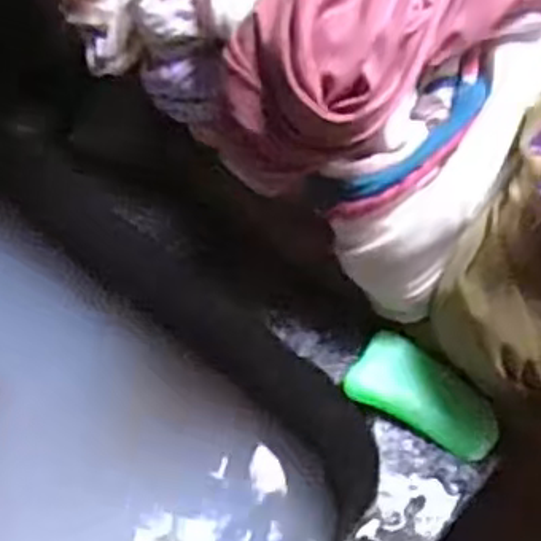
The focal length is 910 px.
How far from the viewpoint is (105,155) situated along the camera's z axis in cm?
62.7

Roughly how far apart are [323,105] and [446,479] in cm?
22.2

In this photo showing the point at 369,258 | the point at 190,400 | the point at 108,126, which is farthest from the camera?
the point at 190,400

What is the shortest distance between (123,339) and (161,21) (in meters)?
0.249

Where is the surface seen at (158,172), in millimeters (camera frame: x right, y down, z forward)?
(-79, -69, 642)

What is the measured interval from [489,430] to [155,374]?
0.879 ft

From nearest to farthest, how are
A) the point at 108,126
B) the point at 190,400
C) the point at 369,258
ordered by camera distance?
the point at 369,258 < the point at 108,126 < the point at 190,400

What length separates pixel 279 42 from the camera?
1.453ft

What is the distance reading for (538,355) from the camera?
0.471 m

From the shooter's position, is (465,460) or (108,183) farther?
(108,183)

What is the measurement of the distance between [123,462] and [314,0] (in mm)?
387

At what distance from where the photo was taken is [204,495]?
0.686 meters

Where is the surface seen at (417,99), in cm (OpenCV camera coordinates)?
(8.3, -9.6, 52.4)

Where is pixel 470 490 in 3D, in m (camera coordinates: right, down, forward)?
(0.112, 0.124, 0.508)

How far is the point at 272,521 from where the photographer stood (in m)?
0.671

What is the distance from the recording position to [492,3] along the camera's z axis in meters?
0.513

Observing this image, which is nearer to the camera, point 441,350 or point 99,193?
point 441,350

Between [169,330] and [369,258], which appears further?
[169,330]

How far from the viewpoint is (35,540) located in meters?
0.657

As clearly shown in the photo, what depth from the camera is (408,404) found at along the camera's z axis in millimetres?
523

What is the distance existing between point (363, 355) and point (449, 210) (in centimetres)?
9.9

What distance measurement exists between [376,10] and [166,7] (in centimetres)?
13.5

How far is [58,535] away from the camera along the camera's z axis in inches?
26.13
